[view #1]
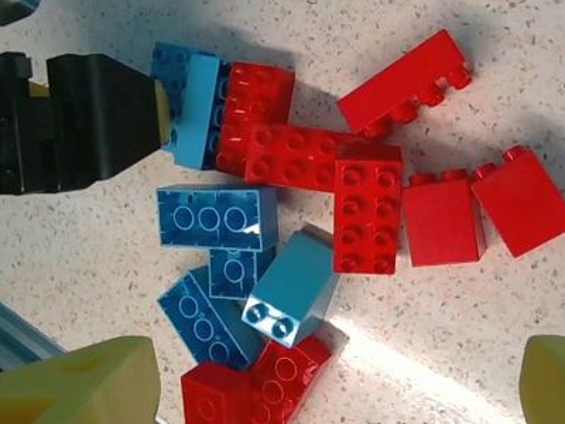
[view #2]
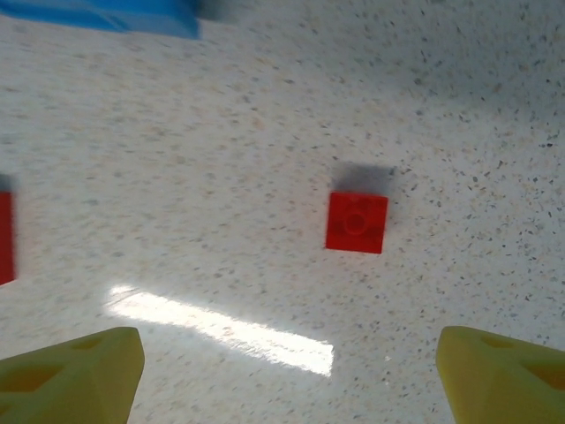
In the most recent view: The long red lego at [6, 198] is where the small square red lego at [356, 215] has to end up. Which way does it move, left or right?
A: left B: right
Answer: A: left
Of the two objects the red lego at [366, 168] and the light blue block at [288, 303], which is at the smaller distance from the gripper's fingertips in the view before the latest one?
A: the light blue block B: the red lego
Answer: B: the red lego
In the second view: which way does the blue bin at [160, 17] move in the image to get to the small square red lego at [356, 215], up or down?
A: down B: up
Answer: A: down
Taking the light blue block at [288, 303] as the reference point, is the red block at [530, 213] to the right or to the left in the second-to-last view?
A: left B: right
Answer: B: right
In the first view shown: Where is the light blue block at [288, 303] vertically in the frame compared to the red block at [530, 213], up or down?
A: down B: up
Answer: A: down
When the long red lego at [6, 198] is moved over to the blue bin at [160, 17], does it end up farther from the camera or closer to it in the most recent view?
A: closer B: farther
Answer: A: closer
